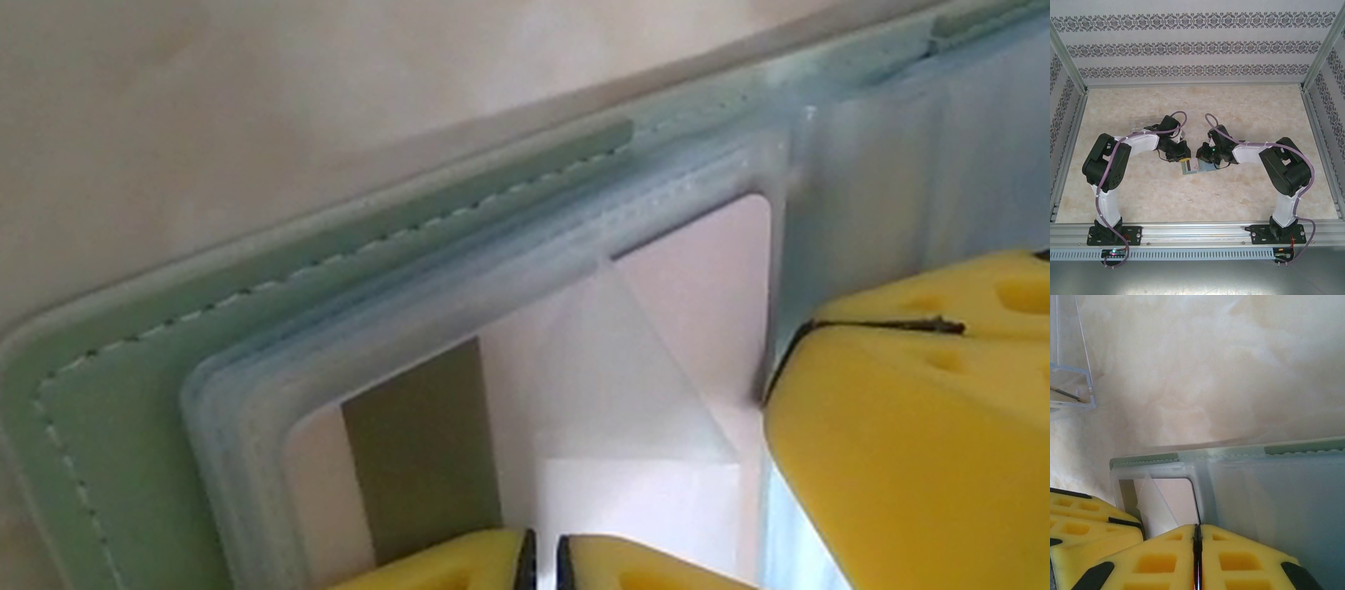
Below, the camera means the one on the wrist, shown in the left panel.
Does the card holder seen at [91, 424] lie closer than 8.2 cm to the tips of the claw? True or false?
True
